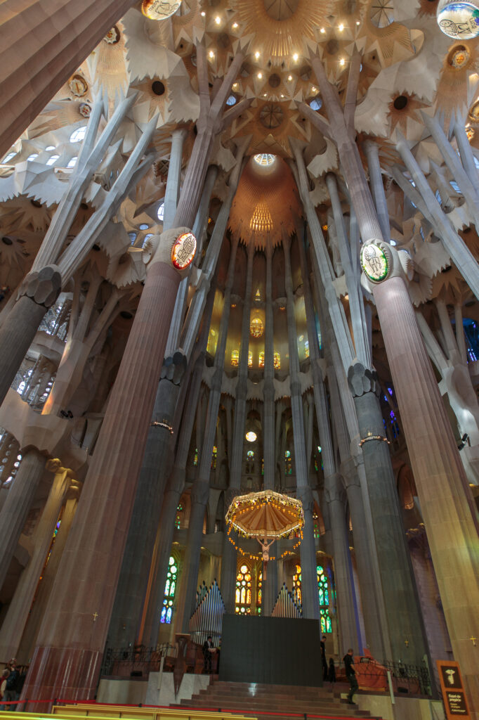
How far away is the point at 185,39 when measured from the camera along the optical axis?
16953 millimetres

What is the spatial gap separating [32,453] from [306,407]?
48.2 ft

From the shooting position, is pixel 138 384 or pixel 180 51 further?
pixel 180 51

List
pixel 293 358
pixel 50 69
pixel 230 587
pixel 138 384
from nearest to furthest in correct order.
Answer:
pixel 50 69, pixel 138 384, pixel 230 587, pixel 293 358

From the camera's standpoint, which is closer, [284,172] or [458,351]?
[458,351]

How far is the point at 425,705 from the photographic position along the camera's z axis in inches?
343

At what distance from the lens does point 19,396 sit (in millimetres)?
14609

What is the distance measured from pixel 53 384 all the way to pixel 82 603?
9.51 meters

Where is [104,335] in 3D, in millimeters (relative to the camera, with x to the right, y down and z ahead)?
(-6118, -1096, 19406)

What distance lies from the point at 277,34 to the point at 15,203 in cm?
1359

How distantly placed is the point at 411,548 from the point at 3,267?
23084mm

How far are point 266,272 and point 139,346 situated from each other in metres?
20.1

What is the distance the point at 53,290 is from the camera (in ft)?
39.2

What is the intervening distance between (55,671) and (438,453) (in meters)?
8.34

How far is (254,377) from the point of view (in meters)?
26.0

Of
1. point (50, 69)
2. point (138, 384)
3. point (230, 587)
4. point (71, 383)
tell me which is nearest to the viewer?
point (50, 69)

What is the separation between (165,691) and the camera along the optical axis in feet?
29.0

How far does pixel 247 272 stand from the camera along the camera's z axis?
28281 mm

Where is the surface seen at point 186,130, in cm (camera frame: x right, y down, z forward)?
(-207, -896, 1675)

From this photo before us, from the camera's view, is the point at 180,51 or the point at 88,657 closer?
the point at 88,657

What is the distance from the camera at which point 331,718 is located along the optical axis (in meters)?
5.24

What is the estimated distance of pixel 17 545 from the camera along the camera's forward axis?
45.0 ft

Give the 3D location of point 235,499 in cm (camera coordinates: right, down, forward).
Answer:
(-13, 482, 1484)
